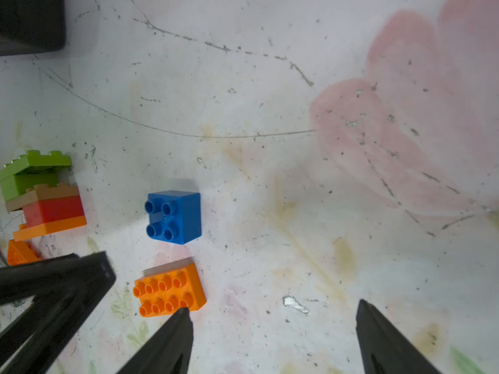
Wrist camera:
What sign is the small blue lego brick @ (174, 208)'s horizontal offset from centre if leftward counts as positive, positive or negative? Positive
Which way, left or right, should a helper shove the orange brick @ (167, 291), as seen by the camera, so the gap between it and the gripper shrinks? Right
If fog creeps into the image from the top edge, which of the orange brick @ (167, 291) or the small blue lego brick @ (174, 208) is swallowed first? The small blue lego brick
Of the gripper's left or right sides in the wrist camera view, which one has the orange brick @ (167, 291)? Left
